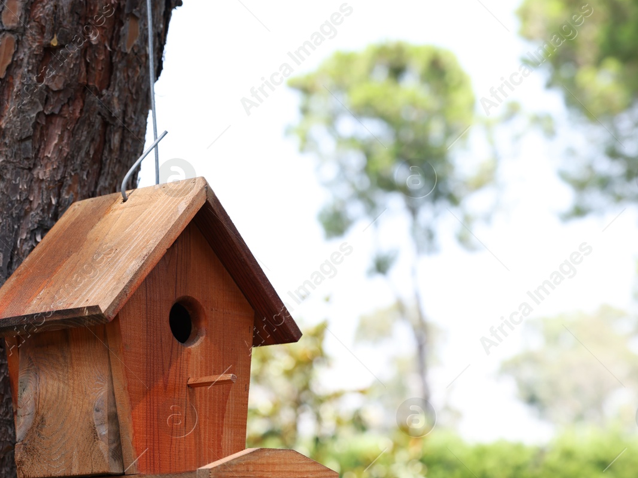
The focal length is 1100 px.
* **longest extent of the birdhouse front wall at (185, 368):** 19 centimeters
* **the birdhouse front wall at (185, 368) width estimate:** 10 centimeters
* **the birdhouse front wall at (185, 368) depth estimate:** 81 centimeters
